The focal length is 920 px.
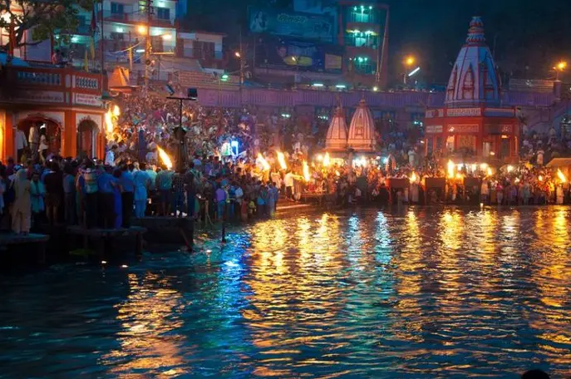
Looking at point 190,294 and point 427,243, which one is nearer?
point 190,294

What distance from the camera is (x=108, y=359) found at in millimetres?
12118

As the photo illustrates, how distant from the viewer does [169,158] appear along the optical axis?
117 feet

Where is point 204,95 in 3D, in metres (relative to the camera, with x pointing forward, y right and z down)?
(61.44, -5.45, -6.31)

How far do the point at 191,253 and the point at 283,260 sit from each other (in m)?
2.57

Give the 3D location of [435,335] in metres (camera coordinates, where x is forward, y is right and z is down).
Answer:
(13.72, 2.23, 2.18)

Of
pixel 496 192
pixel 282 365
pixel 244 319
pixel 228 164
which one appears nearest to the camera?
pixel 282 365

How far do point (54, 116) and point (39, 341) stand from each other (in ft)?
65.5

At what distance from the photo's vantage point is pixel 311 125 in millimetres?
67749

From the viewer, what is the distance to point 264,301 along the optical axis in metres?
16.4

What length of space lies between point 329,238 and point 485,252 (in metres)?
5.04

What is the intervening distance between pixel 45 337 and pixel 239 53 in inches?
2584

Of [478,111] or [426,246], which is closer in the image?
[426,246]

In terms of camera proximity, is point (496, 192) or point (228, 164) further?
point (496, 192)

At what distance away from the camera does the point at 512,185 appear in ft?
164

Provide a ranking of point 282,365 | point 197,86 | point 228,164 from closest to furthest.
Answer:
point 282,365, point 228,164, point 197,86

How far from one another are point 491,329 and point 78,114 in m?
21.7

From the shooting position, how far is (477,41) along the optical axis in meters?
66.9

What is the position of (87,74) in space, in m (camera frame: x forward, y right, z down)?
(32.44, -6.99, -4.07)

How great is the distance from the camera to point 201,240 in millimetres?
26345

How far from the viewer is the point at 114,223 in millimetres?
21642

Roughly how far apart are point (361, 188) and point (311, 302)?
105 feet

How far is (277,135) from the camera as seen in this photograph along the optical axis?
58.1 m
